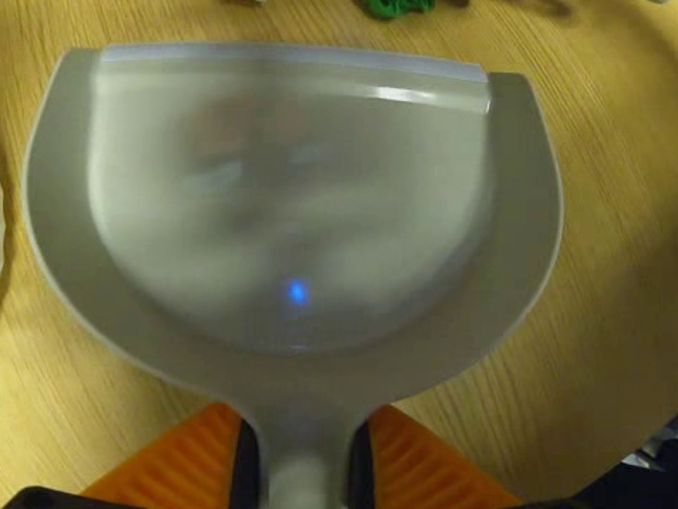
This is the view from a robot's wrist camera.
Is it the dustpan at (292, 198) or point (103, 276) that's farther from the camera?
The dustpan at (292, 198)
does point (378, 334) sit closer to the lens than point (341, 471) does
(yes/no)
No
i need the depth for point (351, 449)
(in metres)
Approx. 0.114 metres
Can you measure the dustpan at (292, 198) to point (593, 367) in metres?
Approx. 0.184 metres
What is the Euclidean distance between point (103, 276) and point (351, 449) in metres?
Approx. 0.103 metres
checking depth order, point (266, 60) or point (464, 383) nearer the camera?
Point (266, 60)
